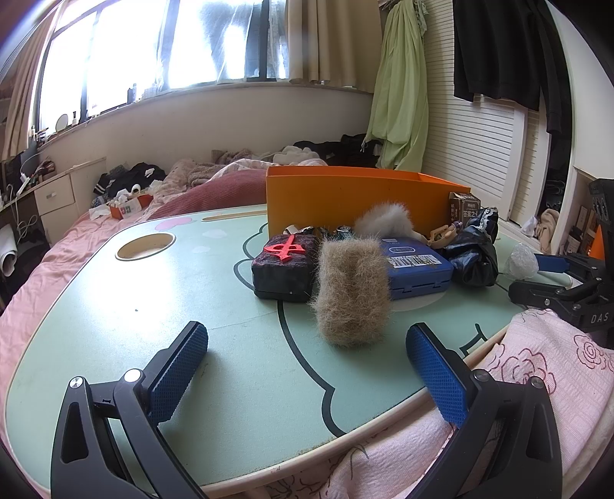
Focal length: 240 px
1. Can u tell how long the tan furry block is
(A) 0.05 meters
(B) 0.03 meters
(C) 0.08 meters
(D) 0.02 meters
(A) 0.05 meters
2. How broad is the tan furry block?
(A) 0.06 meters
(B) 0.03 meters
(B) 0.03 meters
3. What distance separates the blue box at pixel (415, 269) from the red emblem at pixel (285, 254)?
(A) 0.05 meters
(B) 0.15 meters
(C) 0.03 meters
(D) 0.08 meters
(D) 0.08 meters
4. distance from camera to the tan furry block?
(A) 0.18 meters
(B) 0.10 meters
(B) 0.10 meters
